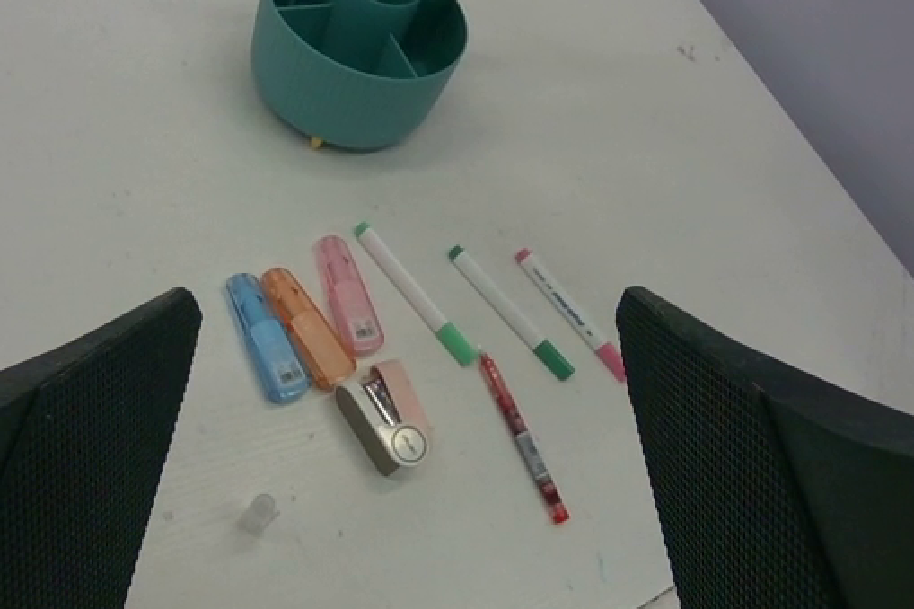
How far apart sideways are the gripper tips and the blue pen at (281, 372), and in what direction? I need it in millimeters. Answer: Left: 82 mm.
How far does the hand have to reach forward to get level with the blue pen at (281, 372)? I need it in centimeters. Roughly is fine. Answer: ~12 cm.
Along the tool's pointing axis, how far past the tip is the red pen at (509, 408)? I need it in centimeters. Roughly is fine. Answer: ~13 cm.
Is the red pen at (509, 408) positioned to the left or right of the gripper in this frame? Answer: Right.
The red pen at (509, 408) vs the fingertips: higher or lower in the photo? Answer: Lower.
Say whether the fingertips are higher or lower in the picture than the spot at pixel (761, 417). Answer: Higher.
